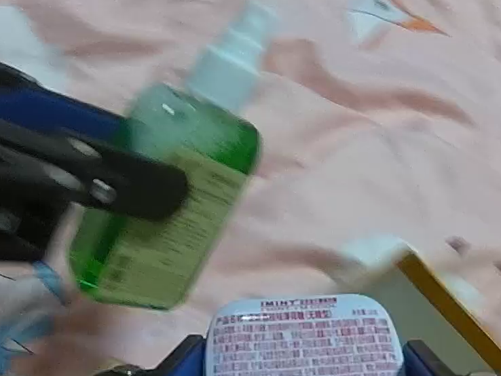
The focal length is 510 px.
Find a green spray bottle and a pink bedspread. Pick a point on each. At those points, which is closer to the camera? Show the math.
Green spray bottle: at (124, 260), depth: about 16.9 cm
Pink bedspread: at (471, 98), depth: about 50.3 cm
Comparison: 16.9 < 50.3
Closer: green spray bottle
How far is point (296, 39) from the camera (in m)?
0.42
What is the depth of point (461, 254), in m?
0.36
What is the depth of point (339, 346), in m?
0.13
